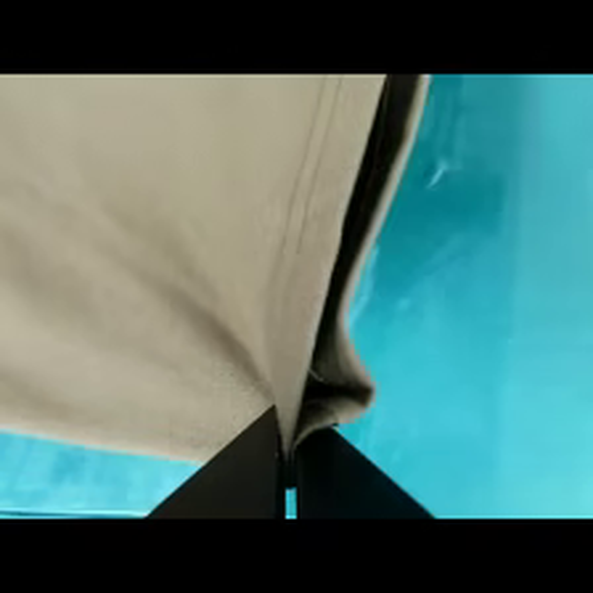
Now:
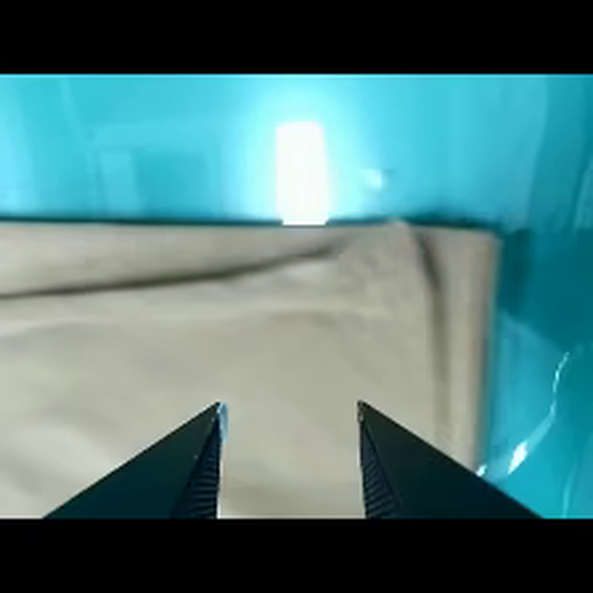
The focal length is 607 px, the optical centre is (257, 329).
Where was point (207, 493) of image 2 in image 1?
on the gripper
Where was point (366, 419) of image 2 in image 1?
on the gripper
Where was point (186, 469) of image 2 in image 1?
on the gripper
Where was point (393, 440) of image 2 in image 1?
on the gripper
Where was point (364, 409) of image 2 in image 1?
on the gripper
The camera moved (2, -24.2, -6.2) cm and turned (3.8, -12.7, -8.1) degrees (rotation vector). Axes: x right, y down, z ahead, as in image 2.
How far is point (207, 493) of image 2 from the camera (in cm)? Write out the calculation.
In image 1: it moves with the camera, so can't triangulate
Depth: about 14.8 cm
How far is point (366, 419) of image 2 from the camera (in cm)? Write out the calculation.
In image 1: it moves with the camera, so can't triangulate
Depth: about 15.2 cm
